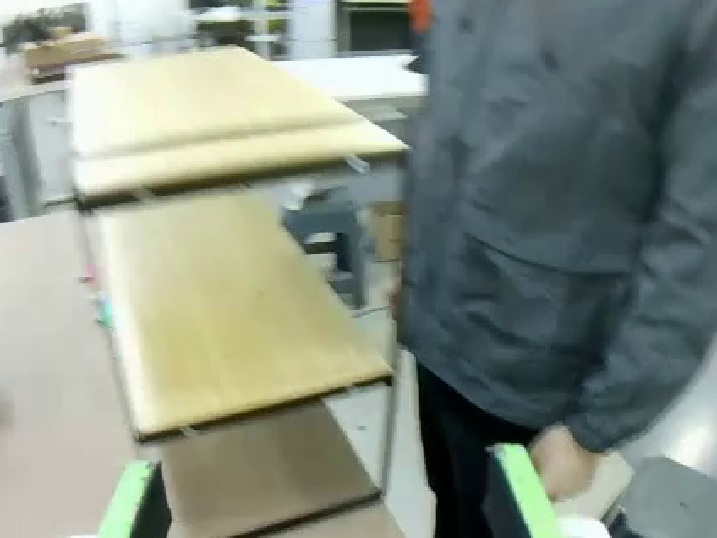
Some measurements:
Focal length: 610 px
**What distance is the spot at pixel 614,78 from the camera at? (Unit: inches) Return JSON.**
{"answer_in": 18.3}

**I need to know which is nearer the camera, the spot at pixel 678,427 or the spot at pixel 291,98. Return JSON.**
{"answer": "spot at pixel 291,98"}

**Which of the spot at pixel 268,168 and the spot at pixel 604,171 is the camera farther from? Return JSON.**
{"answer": "spot at pixel 604,171"}

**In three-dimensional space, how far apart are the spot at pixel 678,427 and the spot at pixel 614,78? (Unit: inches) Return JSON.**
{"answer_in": 67.5}

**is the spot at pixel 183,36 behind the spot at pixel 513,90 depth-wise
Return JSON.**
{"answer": true}

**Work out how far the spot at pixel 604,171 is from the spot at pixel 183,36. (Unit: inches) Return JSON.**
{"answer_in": 235.0}

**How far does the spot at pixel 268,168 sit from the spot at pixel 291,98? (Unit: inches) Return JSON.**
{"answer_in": 6.4}

